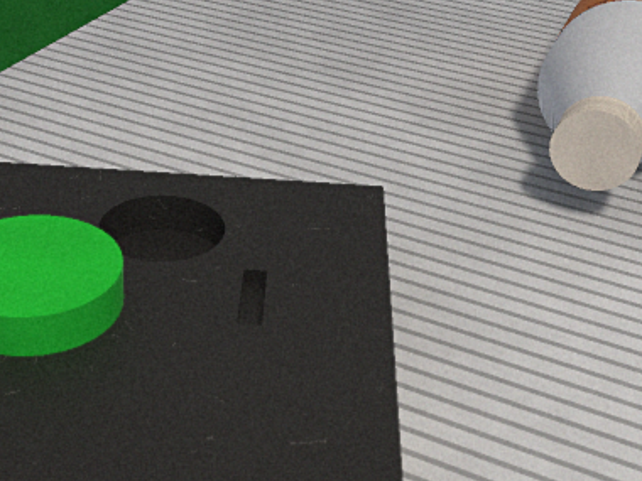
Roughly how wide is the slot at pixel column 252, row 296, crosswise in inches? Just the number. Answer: 0.3
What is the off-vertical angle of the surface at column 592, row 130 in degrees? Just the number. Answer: 0
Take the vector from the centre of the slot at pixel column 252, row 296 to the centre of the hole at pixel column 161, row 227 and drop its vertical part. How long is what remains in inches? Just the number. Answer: 1.8
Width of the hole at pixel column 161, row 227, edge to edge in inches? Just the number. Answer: 1.6
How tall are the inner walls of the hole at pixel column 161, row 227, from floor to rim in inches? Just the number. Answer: 0.5
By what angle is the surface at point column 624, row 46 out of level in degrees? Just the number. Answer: 26
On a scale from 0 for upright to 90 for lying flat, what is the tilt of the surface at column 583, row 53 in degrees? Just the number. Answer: 45
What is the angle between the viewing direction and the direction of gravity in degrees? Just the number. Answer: 58
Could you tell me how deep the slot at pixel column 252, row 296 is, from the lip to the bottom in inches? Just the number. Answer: 0.2
